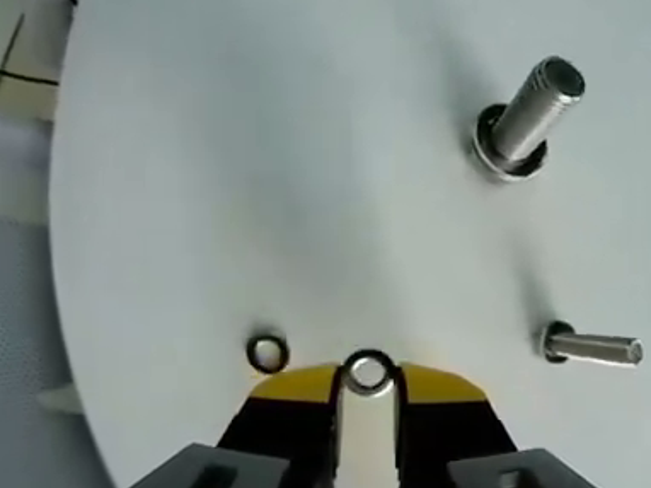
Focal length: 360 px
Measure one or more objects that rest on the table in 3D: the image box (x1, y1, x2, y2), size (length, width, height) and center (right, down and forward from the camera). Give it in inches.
- silver metal bolt: [540, 321, 642, 367], [0.7, 0.5, 2.4], [3.7, 1.6, 4.2] in
- silver metal bolt: [472, 56, 585, 181], [1.3, 1.0, 2.6], [2.9, -1.6, 4.7] in

